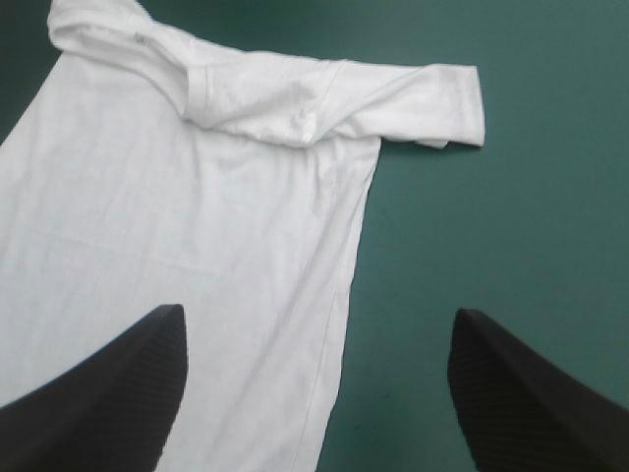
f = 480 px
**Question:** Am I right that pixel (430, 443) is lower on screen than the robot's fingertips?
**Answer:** yes

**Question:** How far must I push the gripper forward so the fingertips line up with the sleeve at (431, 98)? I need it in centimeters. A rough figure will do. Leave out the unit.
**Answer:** 38

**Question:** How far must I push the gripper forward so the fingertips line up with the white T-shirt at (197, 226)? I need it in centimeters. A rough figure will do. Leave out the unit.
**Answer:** 30

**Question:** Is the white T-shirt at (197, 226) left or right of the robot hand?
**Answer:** left

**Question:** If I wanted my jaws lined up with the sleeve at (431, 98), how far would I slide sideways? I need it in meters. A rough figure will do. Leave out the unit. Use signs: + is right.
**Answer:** 0.11

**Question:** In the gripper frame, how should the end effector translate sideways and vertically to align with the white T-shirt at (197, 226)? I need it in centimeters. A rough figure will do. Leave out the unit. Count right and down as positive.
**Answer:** [-11, 9]

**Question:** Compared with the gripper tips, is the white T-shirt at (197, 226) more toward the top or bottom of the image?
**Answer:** top

